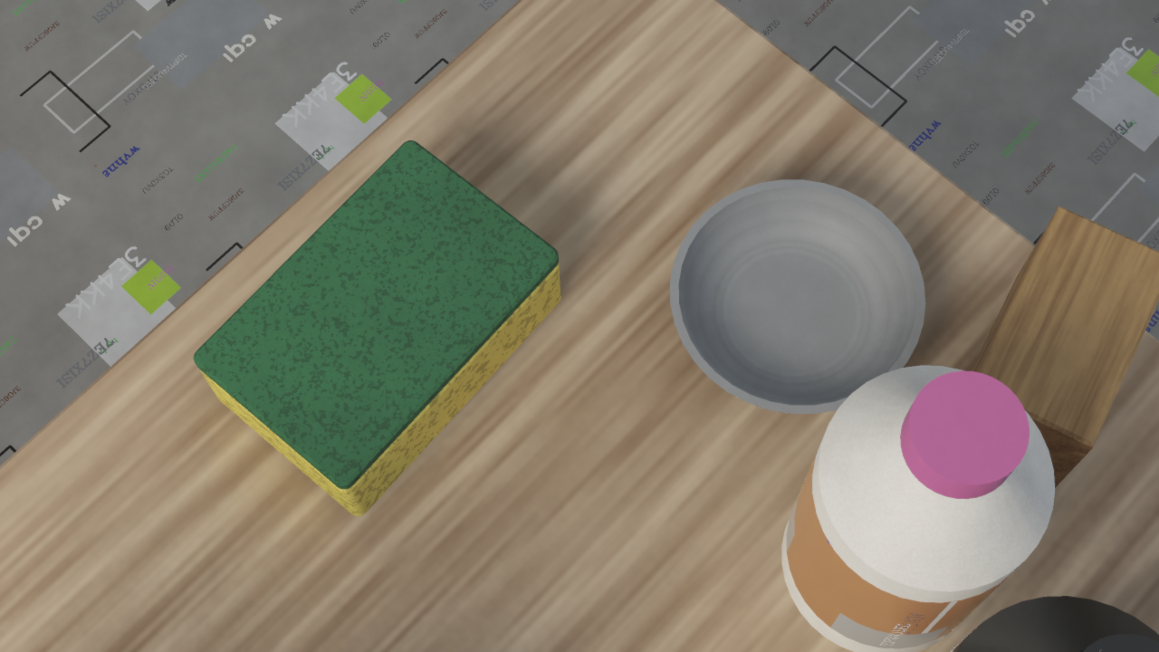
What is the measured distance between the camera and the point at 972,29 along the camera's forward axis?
4.956 ft

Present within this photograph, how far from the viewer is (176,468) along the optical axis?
1.785 feet

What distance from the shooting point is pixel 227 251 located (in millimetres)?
1433

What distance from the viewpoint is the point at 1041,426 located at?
489mm

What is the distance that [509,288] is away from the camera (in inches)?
20.69

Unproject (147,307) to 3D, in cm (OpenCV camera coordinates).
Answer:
(-38.1, -1.6, 141.3)

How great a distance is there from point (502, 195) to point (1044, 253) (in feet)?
0.629

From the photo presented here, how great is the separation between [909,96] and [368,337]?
1057mm

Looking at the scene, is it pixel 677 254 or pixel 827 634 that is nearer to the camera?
pixel 827 634

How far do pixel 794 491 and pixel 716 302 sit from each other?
7.1 cm

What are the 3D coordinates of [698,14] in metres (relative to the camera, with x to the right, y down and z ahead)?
(0.045, -0.118, 0.609)

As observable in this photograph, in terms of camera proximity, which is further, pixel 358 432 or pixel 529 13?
pixel 529 13

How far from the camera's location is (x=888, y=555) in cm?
42.7

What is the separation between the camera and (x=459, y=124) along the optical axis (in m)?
0.592

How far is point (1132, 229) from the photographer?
1431 millimetres

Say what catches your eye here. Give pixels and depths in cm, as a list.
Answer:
- bowl [796, 295]: 56.1 cm
- block [1072, 330]: 49.7 cm

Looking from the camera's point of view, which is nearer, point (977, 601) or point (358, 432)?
point (977, 601)

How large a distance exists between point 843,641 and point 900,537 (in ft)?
0.327
